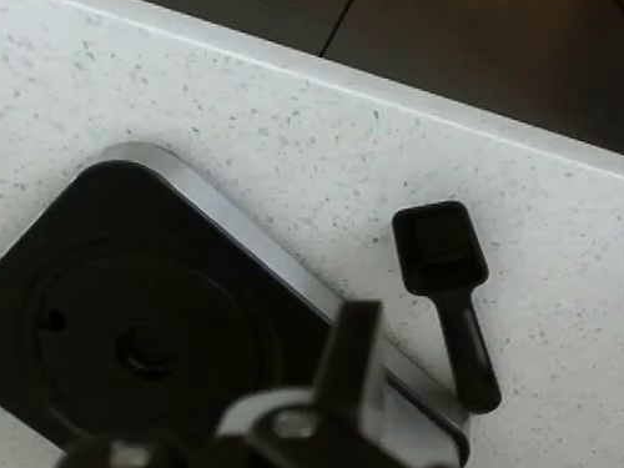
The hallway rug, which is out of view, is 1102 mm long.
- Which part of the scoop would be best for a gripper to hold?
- Its handle
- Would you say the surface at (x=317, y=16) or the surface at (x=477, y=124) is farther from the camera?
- The surface at (x=317, y=16).
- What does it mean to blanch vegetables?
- Boil briefly, then chill in ice water
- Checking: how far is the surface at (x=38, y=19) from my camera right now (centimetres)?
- 47.8 cm.
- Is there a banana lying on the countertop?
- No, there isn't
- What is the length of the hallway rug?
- 1102 mm
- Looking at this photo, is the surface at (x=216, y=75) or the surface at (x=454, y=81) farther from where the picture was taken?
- The surface at (x=454, y=81).
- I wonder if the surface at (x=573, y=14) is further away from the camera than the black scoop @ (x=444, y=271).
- Yes.
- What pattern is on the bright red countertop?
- It's white, not red, with speckles
